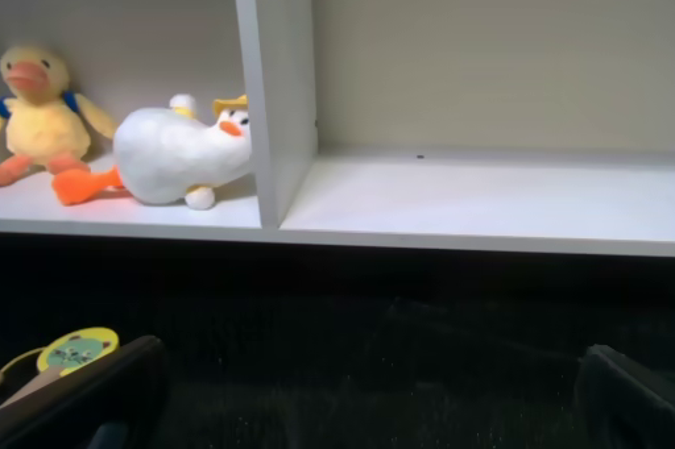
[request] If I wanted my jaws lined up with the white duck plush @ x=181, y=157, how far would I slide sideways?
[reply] left 15.7 cm
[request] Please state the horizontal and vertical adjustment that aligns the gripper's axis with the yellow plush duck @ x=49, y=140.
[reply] left 30.1 cm, down 5.0 cm
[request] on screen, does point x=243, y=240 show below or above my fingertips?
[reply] above
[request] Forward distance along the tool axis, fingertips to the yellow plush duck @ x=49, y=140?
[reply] around 29.7 cm
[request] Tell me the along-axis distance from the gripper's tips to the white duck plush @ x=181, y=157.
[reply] around 24.6 cm
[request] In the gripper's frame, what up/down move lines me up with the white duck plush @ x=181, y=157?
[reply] down 4.7 cm
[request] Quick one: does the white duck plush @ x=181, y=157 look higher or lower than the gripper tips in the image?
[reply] higher
